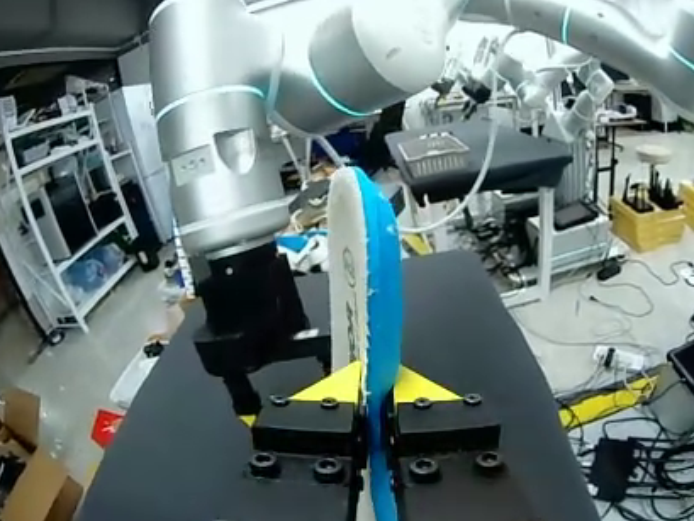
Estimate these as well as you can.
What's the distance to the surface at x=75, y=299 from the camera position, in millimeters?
2476 mm
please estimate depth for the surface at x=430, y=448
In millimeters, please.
75 mm
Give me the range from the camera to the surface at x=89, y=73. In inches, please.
130.8 in
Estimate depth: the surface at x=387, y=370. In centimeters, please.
9.6 cm
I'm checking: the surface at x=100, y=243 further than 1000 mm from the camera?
yes
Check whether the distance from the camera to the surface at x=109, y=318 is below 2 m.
no
